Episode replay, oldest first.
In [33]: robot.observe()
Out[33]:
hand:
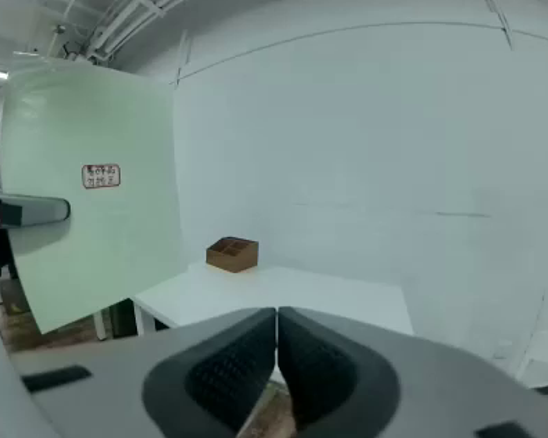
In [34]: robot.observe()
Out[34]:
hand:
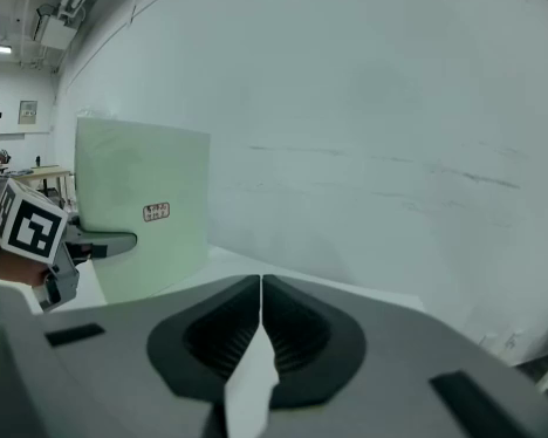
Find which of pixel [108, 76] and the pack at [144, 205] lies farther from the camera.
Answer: Pixel [108, 76] is the farther one.
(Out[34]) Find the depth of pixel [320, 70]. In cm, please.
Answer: 44.1 cm.
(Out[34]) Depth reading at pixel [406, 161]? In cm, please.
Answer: 45.4 cm from the camera.
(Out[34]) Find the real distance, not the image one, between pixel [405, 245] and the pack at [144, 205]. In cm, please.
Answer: Best guess: 71.6 cm.
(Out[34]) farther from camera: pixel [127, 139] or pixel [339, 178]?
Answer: I'd go with pixel [339, 178].
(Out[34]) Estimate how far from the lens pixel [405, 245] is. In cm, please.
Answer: Its depth is about 52.9 cm.
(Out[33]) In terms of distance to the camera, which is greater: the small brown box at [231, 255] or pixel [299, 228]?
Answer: Farther: pixel [299, 228]
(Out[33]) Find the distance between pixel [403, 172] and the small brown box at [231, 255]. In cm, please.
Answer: Looks like 91.1 cm.
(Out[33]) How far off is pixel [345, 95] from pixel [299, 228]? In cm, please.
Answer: I get 78.0 cm.
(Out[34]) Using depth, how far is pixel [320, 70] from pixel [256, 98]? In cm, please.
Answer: It's about 24.4 cm.
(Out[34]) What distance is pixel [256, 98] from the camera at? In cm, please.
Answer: About 53.6 cm from the camera.
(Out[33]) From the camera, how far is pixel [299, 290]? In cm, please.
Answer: Estimated at 76.0 cm.
